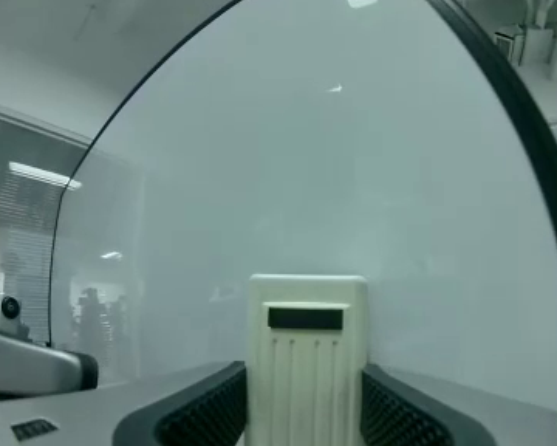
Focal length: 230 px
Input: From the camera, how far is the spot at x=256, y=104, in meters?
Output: Depth: 0.198 meters.
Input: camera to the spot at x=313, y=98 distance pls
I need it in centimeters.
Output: The spot at x=313, y=98 sits about 16.5 centimeters away.
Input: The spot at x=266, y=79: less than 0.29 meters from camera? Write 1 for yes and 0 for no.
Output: 1
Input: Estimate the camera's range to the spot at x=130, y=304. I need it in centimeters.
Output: 25.1 centimeters from the camera.
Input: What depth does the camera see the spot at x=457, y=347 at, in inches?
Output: I'd say 3.3 inches.
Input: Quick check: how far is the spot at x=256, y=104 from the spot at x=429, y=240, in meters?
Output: My estimate is 0.176 meters.
